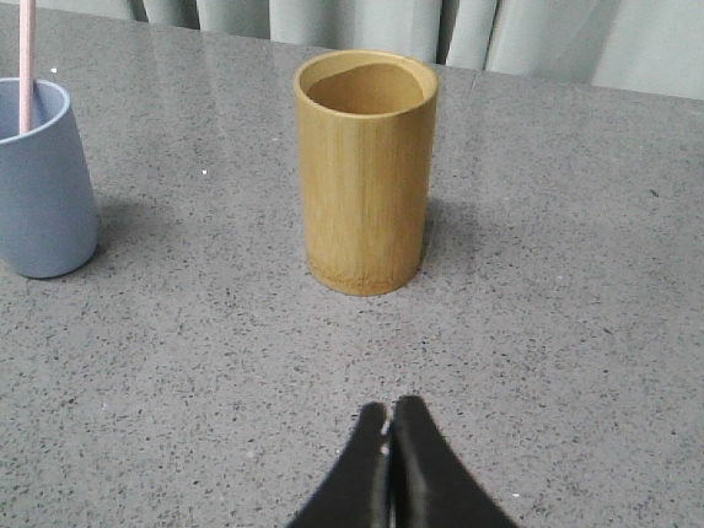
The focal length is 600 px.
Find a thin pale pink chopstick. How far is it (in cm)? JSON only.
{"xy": [26, 80], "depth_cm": 35.2}
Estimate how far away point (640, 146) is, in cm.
54.9
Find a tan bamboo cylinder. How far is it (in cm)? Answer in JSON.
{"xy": [364, 103], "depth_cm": 37.6}
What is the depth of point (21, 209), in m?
0.34
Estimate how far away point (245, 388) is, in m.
0.34
